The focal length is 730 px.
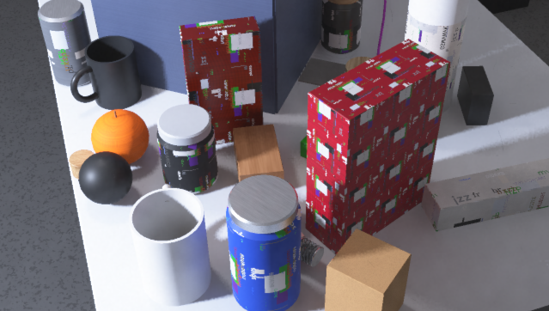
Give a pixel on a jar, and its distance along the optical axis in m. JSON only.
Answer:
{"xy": [341, 15], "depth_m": 1.099}

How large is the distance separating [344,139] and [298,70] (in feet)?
1.270

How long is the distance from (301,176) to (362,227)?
5.36 inches

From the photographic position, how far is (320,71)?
111.5 centimetres

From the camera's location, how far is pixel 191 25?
2.961ft

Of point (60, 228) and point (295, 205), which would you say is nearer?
point (295, 205)

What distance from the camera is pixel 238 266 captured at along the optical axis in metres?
0.751

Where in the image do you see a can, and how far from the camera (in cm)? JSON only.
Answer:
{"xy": [65, 38], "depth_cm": 103.9}

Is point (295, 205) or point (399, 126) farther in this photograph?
point (399, 126)

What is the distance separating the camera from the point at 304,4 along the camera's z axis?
1.050 meters

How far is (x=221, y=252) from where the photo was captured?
86.2cm

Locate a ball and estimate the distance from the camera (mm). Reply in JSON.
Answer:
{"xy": [105, 178], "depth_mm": 877}

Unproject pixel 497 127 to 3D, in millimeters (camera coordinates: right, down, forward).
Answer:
(309, -39, 1018)

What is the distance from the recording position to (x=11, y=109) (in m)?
2.127

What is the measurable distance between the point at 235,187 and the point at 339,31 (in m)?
0.467

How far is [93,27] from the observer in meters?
1.223

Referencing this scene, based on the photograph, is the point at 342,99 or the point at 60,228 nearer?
the point at 342,99

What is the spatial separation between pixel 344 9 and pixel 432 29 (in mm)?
188

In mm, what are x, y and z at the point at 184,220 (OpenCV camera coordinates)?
(-101, 73, 820)

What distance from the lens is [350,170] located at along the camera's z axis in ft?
2.500
